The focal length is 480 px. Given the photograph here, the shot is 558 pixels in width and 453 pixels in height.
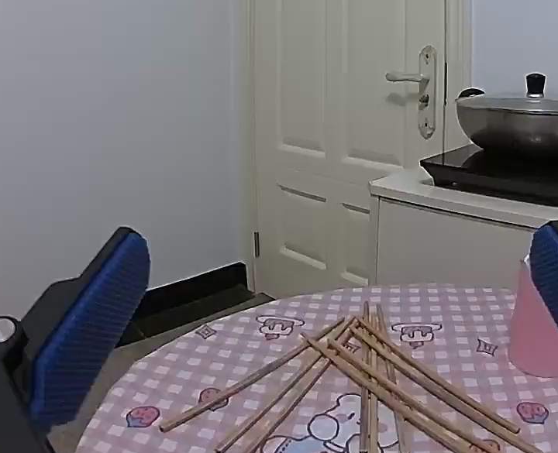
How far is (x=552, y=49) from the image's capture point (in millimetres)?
927

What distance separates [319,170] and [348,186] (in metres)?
0.130

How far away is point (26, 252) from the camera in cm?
147.0

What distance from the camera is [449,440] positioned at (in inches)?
13.29

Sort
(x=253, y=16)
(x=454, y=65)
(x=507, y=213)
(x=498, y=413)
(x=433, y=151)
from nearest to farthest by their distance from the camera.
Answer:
1. (x=498, y=413)
2. (x=507, y=213)
3. (x=454, y=65)
4. (x=433, y=151)
5. (x=253, y=16)

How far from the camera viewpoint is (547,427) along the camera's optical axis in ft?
1.079

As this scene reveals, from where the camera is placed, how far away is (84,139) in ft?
4.935

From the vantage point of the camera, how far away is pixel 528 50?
975 mm

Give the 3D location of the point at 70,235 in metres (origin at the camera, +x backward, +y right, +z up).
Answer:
(-1.563, -0.718, -0.069)

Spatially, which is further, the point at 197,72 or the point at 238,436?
the point at 197,72

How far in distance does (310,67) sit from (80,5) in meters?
0.808

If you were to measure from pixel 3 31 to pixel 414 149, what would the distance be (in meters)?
1.305

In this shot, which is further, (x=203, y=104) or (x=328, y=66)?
(x=203, y=104)

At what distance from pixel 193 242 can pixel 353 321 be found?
1423mm

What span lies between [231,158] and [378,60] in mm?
787

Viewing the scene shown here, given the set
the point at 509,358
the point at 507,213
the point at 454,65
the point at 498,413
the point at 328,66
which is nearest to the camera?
the point at 498,413

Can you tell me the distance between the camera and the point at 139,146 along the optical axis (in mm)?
1640

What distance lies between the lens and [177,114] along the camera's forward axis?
5.568 feet

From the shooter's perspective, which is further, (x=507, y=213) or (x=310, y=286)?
(x=310, y=286)

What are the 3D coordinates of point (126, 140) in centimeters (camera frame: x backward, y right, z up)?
(-160.1, -53.4, 27.5)

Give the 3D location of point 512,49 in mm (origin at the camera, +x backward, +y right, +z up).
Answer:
(-1002, 566, 409)

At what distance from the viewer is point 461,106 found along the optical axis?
0.804m

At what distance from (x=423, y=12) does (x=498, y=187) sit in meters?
0.685
